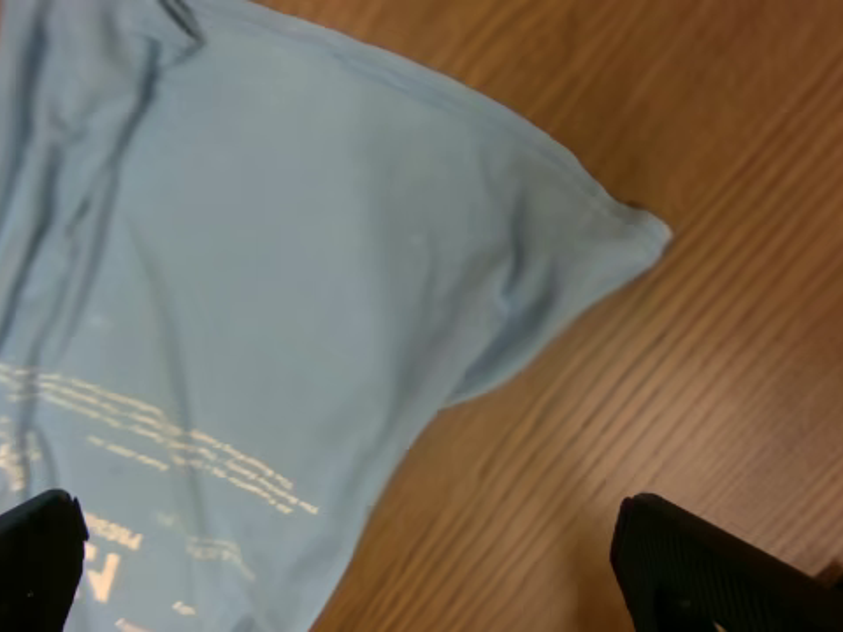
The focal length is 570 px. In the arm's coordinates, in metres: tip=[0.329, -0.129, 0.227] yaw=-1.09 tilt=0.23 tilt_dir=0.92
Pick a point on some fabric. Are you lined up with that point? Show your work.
Fabric: pixel (273, 244)
Spot straight below the gripper: (391, 285)
Offset right in the image ≈ -0.068 m
Offset up in the image ≈ 0.022 m
Image right, in the arm's axes = (cos(yaw), sin(yaw)) = (cos(-1.09), sin(-1.09)) = (0.462, -0.887)
Image up, in the arm's axes = (-sin(yaw), cos(yaw)) = (0.887, 0.462)
Move = offset right × image right + offset up × image up = -0.068 × (0.462, -0.887) + 0.022 × (0.887, 0.462) = (-0.012, 0.070) m
Goal = tip + move = (0.329, -0.129) + (-0.012, 0.070) = (0.317, -0.059) m
Length of the move = √((-0.012)² + 0.070²) = 0.071 m
Lined up (within 0.02 m)? 0.071 ≥ 0.02, so no
